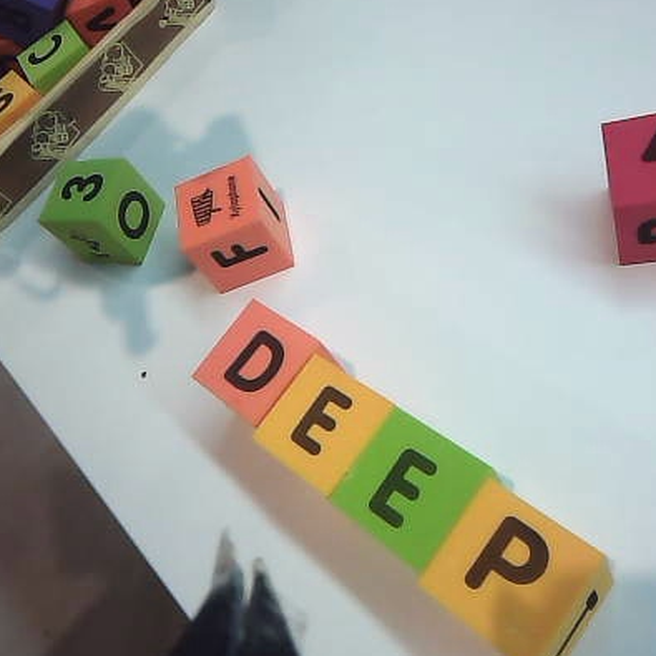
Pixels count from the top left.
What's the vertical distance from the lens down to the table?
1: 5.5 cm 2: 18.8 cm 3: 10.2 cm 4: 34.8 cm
4
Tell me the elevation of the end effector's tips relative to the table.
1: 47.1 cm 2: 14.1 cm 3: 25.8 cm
3
